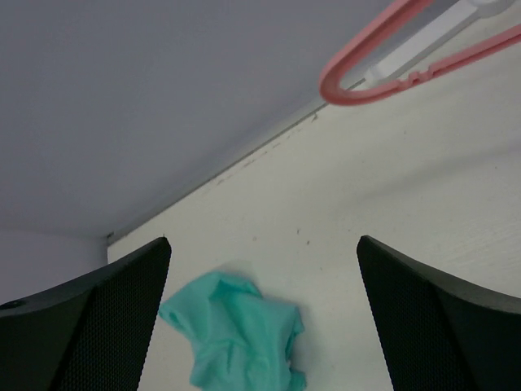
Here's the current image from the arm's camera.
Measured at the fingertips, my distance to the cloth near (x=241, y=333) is 406 mm.
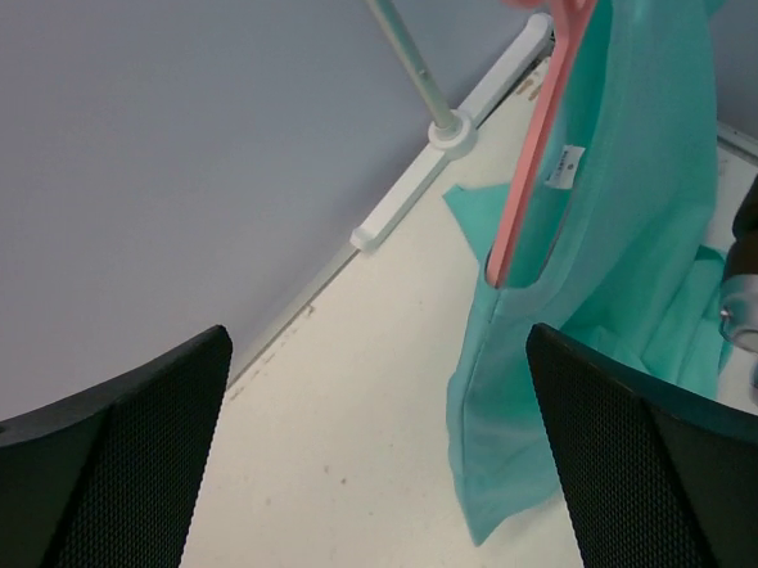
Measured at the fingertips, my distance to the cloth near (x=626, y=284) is 380 mm.
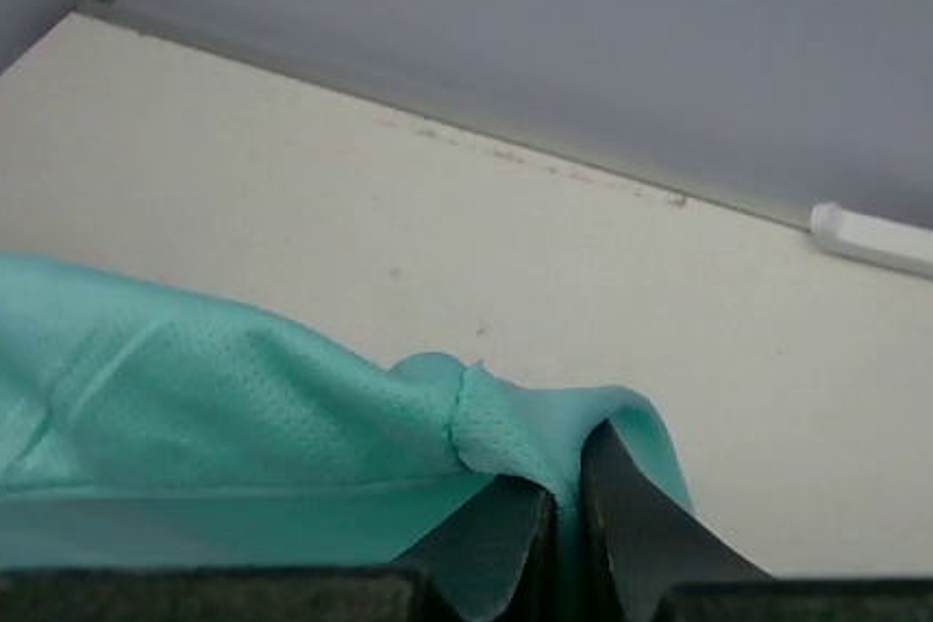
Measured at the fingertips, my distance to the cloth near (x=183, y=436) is 80 mm.
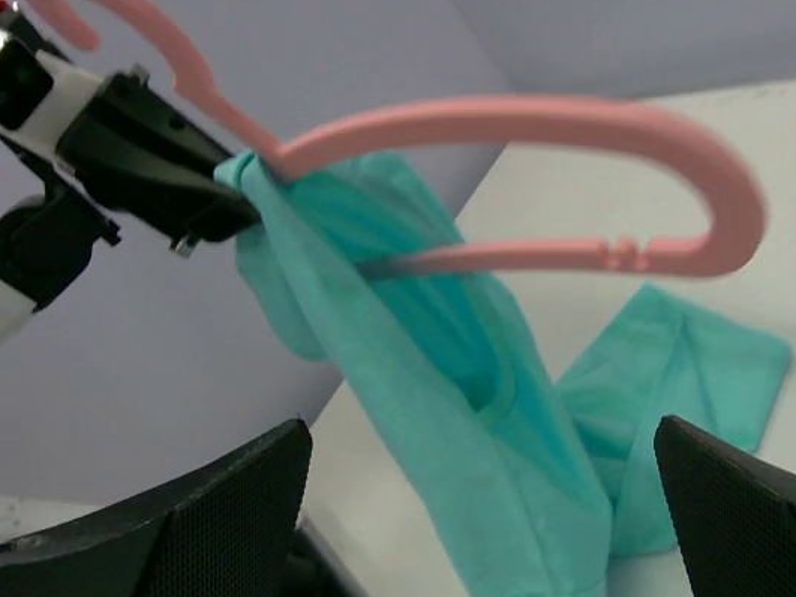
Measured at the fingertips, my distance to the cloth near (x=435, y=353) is 220 mm.
